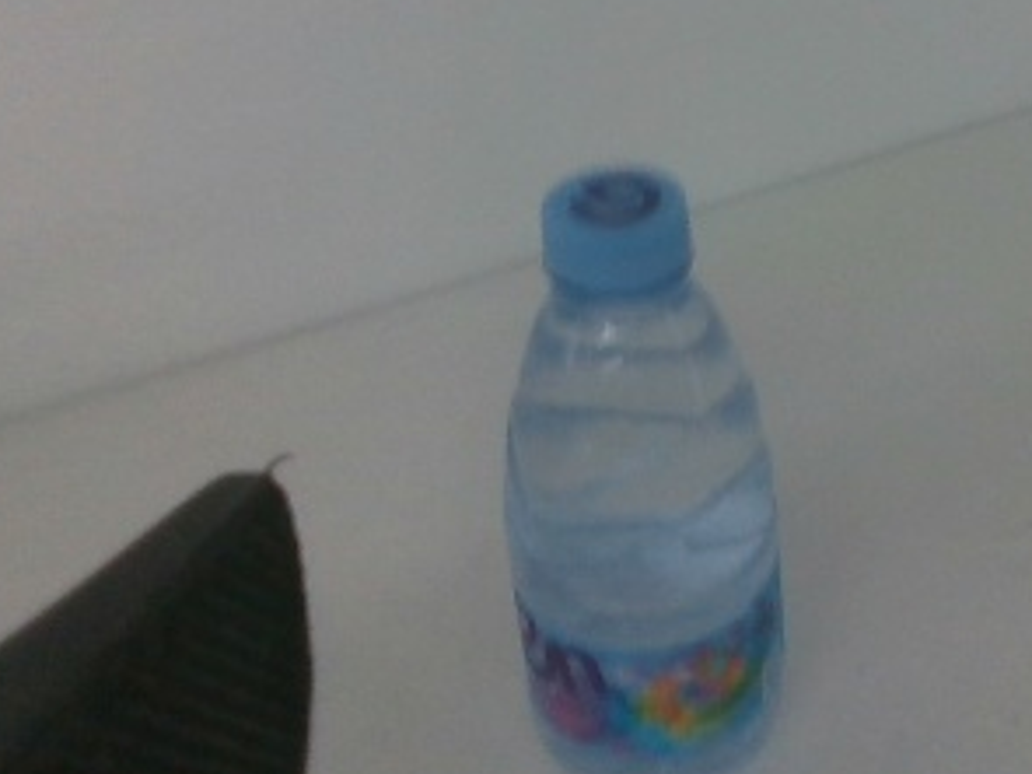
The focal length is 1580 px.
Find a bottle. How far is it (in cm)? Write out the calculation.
Position in the image: (638, 499)
Edges: (506, 489), (768, 472)
Apparent size = √((768 - 506)² + (489 - 472)²) = 263 px
Physical size ≈ 6.0 cm
Depth = focal length × physical size / apparent size = 1580 × 6.0 / 263 = 36.0 cm
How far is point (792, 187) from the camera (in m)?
0.646
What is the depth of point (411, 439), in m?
0.530
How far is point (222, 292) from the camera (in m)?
0.571
